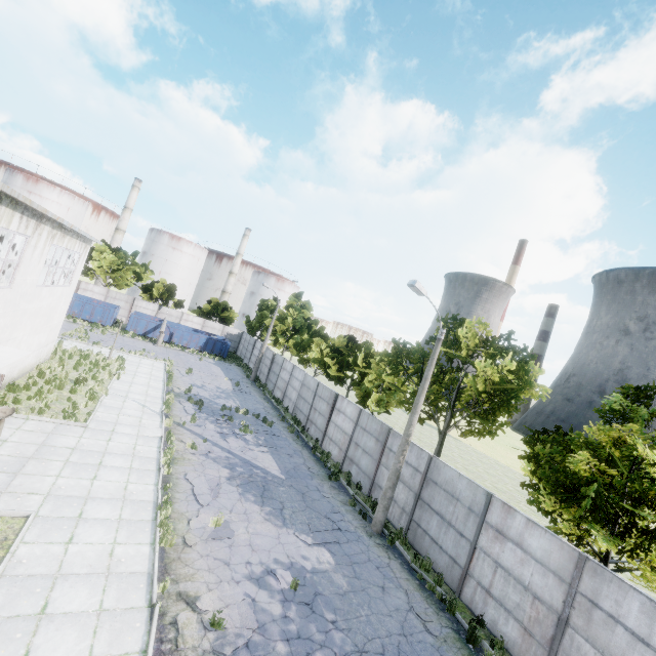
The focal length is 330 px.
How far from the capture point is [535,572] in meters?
9.71

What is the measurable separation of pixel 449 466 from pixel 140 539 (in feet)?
35.8

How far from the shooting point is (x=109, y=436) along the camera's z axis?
46.2 ft

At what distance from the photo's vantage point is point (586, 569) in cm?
877

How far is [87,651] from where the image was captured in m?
6.18

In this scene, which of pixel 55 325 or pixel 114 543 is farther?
pixel 55 325

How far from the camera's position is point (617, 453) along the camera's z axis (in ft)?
34.4

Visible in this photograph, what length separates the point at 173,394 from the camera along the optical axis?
2228 centimetres

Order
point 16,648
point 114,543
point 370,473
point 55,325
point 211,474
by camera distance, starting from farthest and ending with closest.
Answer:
point 55,325 → point 370,473 → point 211,474 → point 114,543 → point 16,648

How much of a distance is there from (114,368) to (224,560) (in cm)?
1819

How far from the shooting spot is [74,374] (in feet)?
64.4

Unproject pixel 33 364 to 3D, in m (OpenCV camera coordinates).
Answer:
(-16.10, 1.99, 17.92)

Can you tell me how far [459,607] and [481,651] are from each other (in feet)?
5.03

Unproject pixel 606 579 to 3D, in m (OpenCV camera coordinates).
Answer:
(7.13, 6.44, 8.40)

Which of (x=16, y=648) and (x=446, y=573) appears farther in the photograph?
(x=446, y=573)

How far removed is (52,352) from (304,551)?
2099 cm

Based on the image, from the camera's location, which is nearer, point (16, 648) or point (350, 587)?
point (16, 648)

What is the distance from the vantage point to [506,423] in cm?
1625

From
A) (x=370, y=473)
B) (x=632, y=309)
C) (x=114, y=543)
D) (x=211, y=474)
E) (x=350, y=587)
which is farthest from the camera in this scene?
(x=632, y=309)

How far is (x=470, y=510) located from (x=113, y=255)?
4886 centimetres

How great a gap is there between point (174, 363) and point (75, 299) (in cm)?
1463

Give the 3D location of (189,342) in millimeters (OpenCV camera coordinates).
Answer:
(-17110, 1831, 40406)

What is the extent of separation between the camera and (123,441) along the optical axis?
46.1 feet
